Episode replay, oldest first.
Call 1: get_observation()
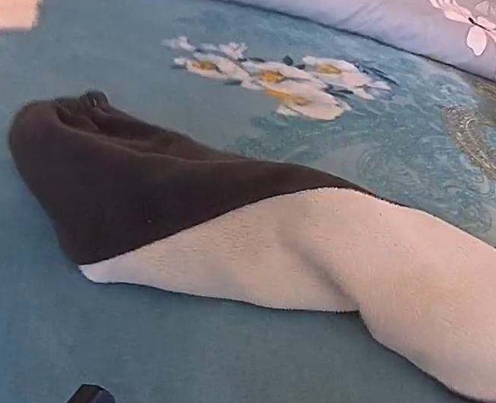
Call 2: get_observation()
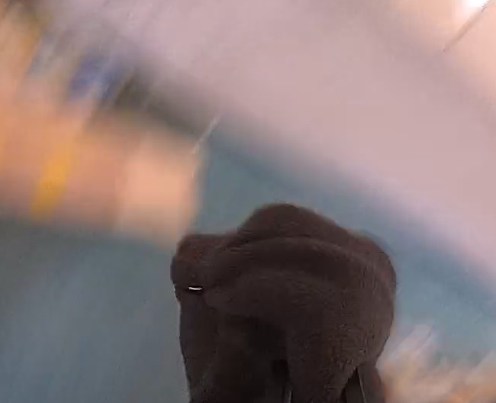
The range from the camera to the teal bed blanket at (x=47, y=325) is 22.9 cm.
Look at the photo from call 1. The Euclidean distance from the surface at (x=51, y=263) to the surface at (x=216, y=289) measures 8.8 cm.
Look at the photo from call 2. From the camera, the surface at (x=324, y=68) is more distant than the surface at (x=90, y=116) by 18.9 cm.
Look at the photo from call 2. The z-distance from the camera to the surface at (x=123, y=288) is 27.2 cm.
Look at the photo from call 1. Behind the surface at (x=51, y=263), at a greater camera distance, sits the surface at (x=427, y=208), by 10.9 cm.
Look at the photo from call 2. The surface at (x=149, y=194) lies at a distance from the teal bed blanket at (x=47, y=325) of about 12.8 cm.
